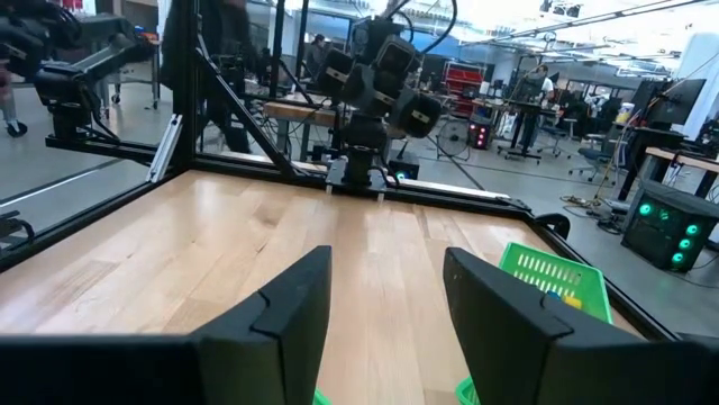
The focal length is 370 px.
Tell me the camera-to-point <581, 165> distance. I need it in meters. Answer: The camera is 4.91 metres from point <581, 165>.
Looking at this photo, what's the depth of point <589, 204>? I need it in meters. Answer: Close to 3.74 metres.
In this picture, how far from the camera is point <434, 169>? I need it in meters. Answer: 3.86 metres, roughly.
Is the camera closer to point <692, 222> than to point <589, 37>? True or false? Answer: true
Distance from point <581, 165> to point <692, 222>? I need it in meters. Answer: Around 2.33 metres, point to point.
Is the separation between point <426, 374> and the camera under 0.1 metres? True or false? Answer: false
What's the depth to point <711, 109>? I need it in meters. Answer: Its depth is about 2.69 metres.
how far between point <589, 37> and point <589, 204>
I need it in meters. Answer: Approximately 2.33 metres.
